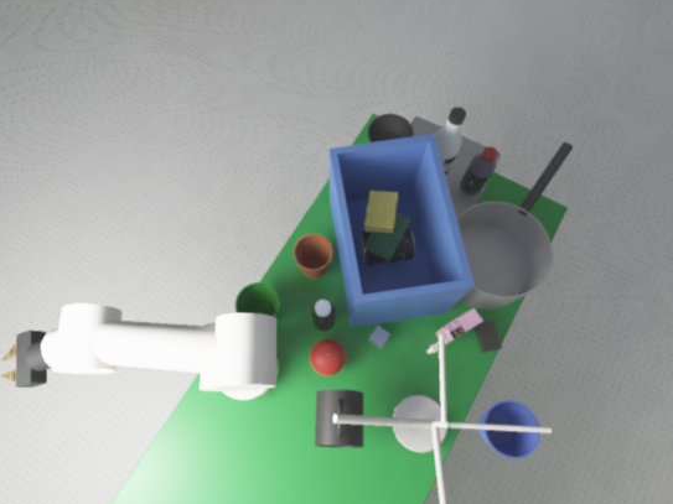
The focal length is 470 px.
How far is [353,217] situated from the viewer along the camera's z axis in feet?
3.539

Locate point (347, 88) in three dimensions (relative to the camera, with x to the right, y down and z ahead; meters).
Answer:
(0.047, -0.691, 2.007)

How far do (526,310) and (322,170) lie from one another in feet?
2.991

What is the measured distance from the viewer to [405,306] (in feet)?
2.876

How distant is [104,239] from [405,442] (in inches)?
54.94

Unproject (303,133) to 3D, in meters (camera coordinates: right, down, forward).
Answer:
(-0.137, -0.486, 1.933)

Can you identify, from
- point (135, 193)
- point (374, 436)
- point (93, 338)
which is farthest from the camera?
point (135, 193)

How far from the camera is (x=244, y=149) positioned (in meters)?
1.907

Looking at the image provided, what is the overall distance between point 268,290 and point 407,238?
30.4 cm

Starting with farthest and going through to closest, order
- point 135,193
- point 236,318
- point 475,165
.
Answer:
point 135,193 → point 475,165 → point 236,318

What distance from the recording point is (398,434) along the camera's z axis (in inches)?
36.12

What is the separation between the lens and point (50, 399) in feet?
5.183

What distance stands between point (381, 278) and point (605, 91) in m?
1.578

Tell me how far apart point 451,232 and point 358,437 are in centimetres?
38.6

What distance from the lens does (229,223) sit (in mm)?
1799

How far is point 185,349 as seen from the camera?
73.3 cm

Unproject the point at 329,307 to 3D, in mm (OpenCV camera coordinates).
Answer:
(-14, 104, 887)

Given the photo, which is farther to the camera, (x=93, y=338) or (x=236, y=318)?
(x=93, y=338)

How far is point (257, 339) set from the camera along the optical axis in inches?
28.22

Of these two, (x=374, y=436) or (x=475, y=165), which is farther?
(x=475, y=165)

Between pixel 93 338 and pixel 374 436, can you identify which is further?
pixel 374 436

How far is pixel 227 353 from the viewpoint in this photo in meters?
0.707

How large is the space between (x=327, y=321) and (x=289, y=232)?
91.6 centimetres
